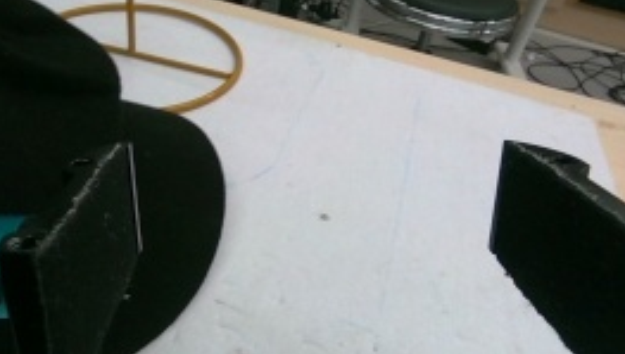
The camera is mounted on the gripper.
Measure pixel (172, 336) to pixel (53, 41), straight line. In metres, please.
0.118 m.

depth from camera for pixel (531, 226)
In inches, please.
3.8 in.

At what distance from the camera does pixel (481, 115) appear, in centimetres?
36.2 cm.

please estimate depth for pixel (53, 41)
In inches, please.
6.8 in.

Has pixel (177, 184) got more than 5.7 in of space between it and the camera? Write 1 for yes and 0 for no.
1

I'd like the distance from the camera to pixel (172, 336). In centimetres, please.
19.5 cm.

